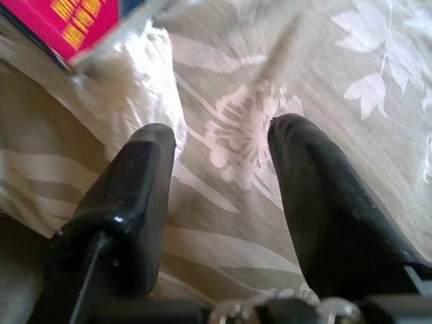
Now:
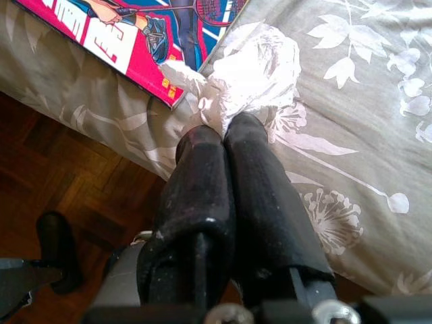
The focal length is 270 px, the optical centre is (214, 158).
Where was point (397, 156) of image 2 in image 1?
[417, 242]
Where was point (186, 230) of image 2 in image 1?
on the gripper
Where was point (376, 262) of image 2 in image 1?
out of view
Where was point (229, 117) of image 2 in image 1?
moved
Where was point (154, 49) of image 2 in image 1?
out of view
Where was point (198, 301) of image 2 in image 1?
on the gripper
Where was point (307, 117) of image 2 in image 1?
hidden
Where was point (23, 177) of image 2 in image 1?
out of view
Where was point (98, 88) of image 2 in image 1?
out of view
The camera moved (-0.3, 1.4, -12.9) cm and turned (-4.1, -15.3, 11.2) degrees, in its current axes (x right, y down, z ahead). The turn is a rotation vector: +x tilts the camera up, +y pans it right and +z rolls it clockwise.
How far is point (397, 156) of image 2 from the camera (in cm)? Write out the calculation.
Same point in image 1: (417, 242)
Lens distortion: small
Without the rotation = (417, 242) rotated by (4.1, 15.3, -11.2) degrees = (573, 183)
Parallax in x = 573 - 397 = 176 px
Pixels from centre = 573 - 214 = 359 px
Depth = (focal length * move right - pixels from centre * move ahead) / parallax = (270 * (-0.3) - 359 * (-12.9)) / 176 = (-81 - (-4631.1)) / 176 = 4550.1 / 176 = 25.9 cm
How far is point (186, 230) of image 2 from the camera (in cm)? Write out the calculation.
Same point in image 1: it moves with the camera, so can't triangulate
Depth ≈ 7.2 cm
